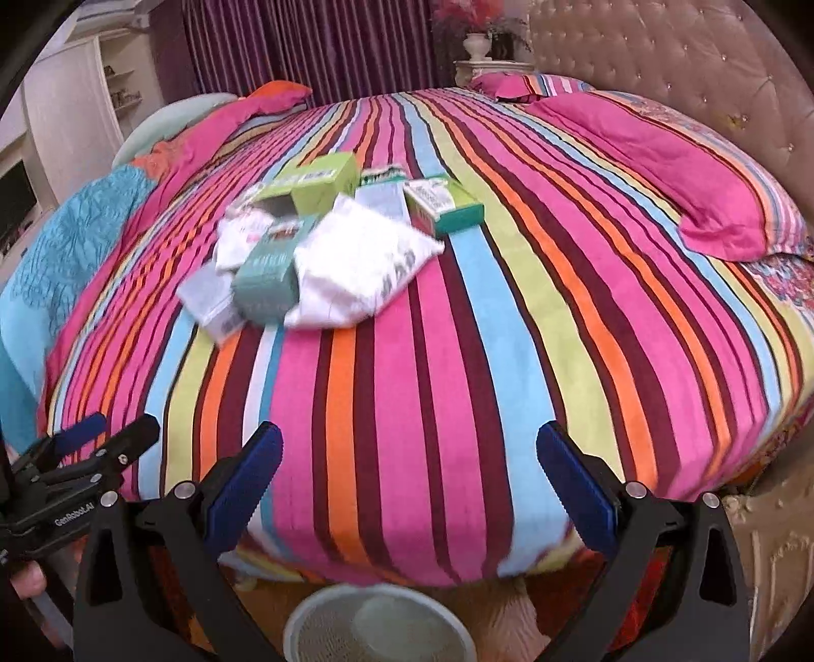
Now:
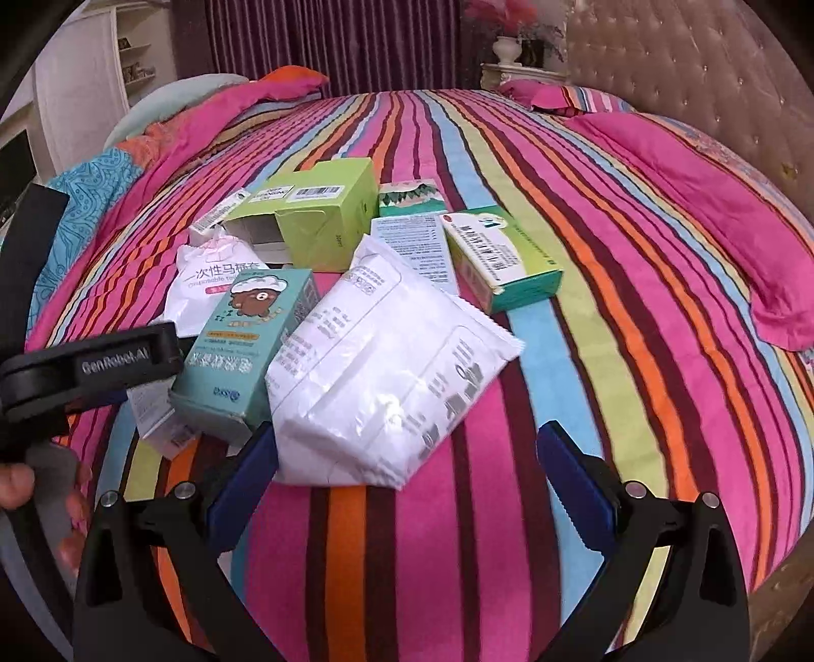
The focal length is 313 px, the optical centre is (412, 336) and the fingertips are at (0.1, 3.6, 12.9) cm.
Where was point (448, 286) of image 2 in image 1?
[400, 218]
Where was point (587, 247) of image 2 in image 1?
[517, 194]
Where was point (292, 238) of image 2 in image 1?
[302, 205]
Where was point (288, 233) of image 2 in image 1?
[299, 203]
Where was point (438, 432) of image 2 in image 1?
[390, 278]
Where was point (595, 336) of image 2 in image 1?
[515, 243]
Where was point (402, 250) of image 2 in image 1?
[373, 202]
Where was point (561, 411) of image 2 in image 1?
[484, 281]
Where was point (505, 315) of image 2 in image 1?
[447, 236]
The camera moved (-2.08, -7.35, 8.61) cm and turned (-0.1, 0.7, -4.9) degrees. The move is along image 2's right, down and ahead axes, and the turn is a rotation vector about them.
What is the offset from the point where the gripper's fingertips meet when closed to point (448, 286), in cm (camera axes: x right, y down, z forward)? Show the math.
Match in image 1: (400, 218)
Lens distortion: too large to triangulate
Depth by eye ≈ 15.8 cm
Right of the camera = (x − centre x) × depth / focal length = (448 − 412) × 15.8 / 313 = 1.8 cm
Down from the camera = (y − centre y) × depth / focal length = (286 − 336) × 15.8 / 313 = -2.5 cm
Offset = (right, down, depth) − fingertips = (1.8, -2.5, 15.8) − (0.1, 3.6, 12.9) = (1.7, -6.1, 2.9) cm
Is that point where the fingertips would close? no
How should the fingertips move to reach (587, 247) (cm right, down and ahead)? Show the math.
Match in image 1: (517, 194)
Lens distortion: too large to triangulate
Depth by eye ≈ 22.7 cm
Right of the camera ≈ 14.8 cm
Down from the camera ≈ -7.6 cm
Offset = (right, down, depth) − fingertips = (14.8, -7.6, 22.7) − (0.1, 3.6, 12.9) = (14.7, -11.2, 9.8) cm
Is that point where the fingertips would close? no
